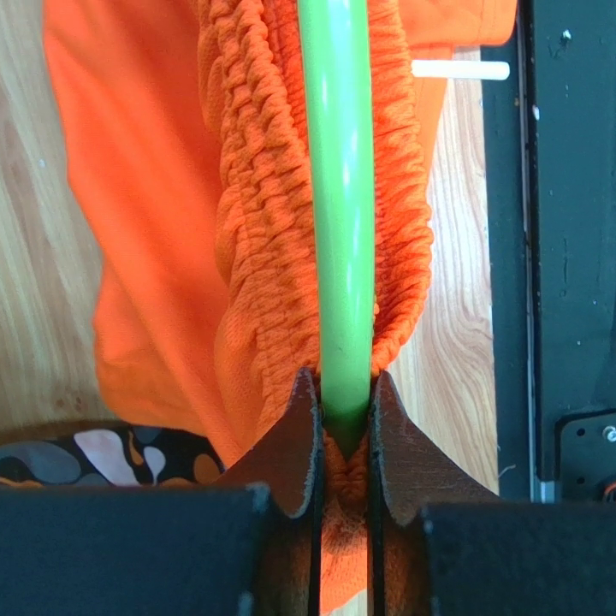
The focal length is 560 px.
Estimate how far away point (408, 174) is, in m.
0.150
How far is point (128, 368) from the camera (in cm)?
30.7
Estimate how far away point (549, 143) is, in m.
0.333
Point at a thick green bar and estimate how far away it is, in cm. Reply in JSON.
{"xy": [344, 272], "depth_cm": 10.1}
